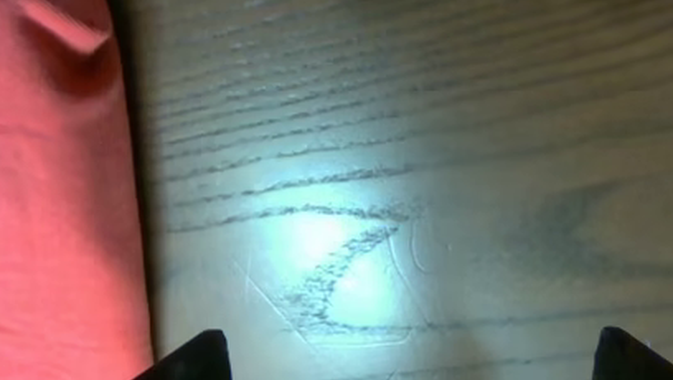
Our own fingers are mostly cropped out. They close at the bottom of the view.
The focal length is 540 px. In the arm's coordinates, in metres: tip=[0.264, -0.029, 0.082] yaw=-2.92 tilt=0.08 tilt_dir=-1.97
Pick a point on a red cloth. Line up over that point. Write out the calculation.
Red cloth: at (20, 332)
Going straight down, the gripper lands at: (397, 179)
Gap right in the picture: about -0.137 m
Gap up in the picture: about -0.057 m
Picture right, in the arm's axes = (cos(yaw), sin(yaw)) = (cos(-2.92), sin(-2.92)) = (-0.976, -0.220)
Picture up, in the arm's axes = (-sin(yaw), cos(yaw)) = (0.220, -0.976)
Move = gap right * picture right + gap up * picture up = -0.137 * (-0.976, -0.220) + (-0.057) * (0.220, -0.976) = (0.121, 0.086) m
Goal = tip + move = (0.264, -0.029) + (0.121, 0.086) = (0.385, 0.057) m
Length of the move = sqrt(0.121^2 + 0.086^2) = 0.148 m
Lined up already (within 0.02 m)? 0.148 >= 0.02, so no
